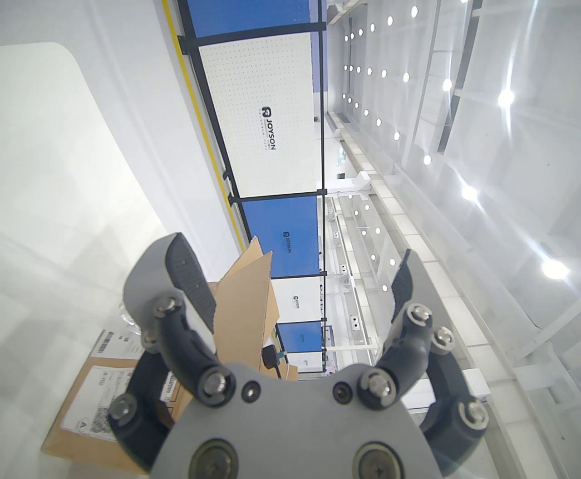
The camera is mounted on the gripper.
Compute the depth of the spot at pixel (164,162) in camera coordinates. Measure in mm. 1451 mm
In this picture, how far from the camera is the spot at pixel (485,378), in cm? 475.1 cm
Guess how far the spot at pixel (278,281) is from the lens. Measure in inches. 142.9 in
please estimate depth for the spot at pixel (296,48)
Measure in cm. 171.9 cm
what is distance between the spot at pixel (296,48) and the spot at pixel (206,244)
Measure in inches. 72.7 in
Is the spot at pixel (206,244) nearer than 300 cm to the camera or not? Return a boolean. true
